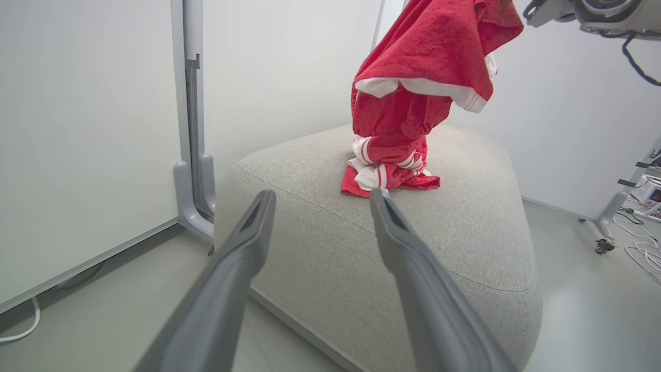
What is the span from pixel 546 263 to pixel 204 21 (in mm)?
1317

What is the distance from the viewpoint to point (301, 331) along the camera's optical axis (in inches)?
18.99

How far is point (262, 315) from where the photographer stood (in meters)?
0.570

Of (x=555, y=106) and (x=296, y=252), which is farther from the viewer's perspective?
(x=555, y=106)

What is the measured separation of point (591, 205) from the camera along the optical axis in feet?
3.787

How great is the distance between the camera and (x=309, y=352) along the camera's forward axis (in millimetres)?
513

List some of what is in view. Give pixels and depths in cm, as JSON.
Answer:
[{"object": "grey metal post", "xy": [195, 154], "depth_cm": 69.5}, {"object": "white-edged hem", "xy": [435, 87], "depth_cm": 28.8}, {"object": "wheeled stand", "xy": [606, 215], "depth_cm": 111.8}]

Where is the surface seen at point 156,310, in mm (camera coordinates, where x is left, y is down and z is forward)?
(385, 291, 537)

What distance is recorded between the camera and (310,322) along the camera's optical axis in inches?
16.79

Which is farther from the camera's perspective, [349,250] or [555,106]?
[555,106]

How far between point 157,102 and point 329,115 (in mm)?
864

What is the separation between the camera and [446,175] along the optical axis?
50.4cm

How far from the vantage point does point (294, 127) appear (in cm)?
106.2

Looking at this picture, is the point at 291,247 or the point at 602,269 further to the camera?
the point at 602,269

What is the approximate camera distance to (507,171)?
0.649 m

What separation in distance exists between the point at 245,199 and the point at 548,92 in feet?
4.363

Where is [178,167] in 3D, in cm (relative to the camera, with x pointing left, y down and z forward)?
(39.7, -2.7, 65.1)

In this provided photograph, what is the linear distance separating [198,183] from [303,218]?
1.618 ft
